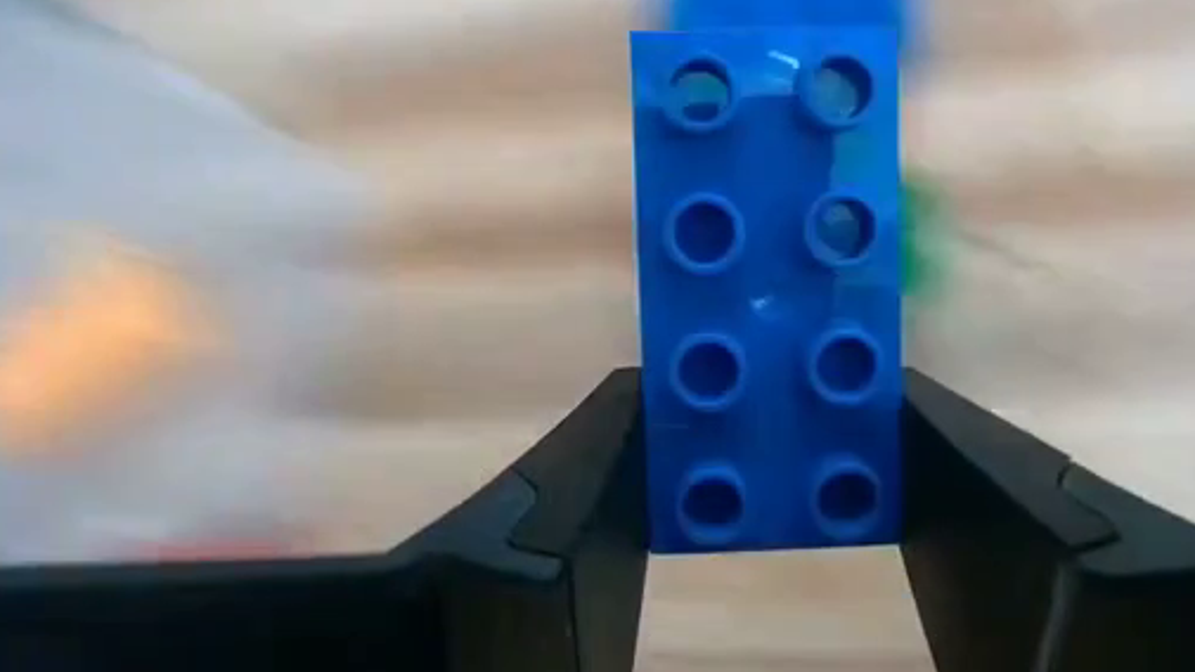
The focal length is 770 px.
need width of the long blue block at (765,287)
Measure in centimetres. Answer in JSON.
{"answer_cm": 3.1}

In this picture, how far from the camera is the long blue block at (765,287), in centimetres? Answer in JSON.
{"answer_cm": 8.9}

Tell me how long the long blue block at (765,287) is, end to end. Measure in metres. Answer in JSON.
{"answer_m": 0.061}

